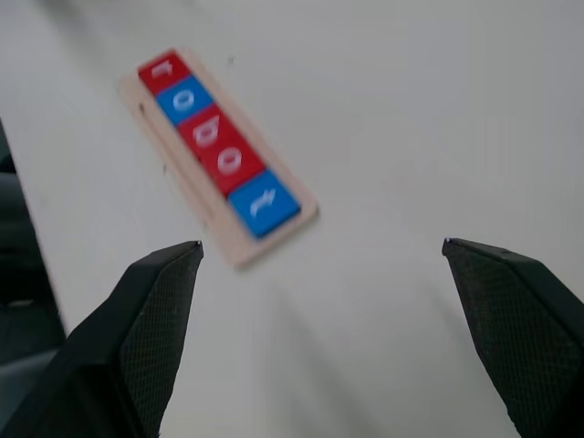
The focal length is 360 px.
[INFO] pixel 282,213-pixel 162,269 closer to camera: Pixel 162,269.
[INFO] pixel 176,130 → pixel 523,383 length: 24.0 centimetres.
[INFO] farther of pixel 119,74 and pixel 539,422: Pixel 119,74.
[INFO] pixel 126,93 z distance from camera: 27.3 centimetres.
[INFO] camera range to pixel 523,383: 6.9 centimetres.
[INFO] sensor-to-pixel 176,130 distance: 25.2 centimetres.
